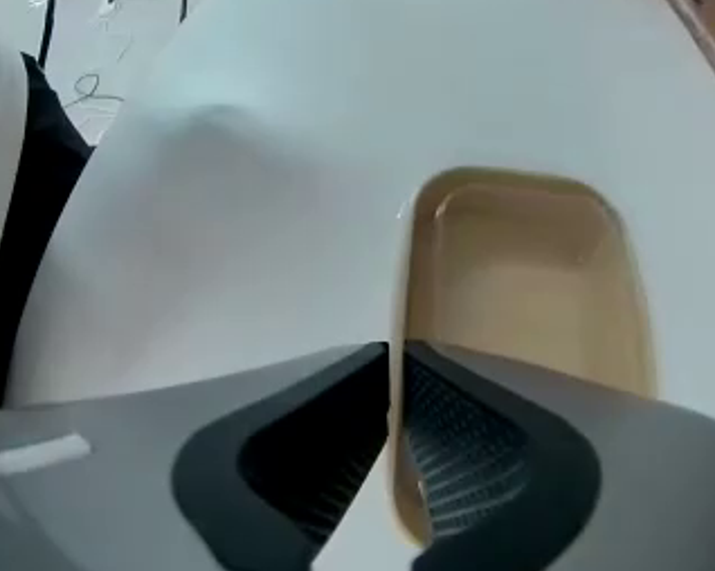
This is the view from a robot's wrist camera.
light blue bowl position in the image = Not in the image.
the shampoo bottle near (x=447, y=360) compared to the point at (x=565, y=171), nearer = Not in frame.
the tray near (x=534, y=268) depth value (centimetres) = 18
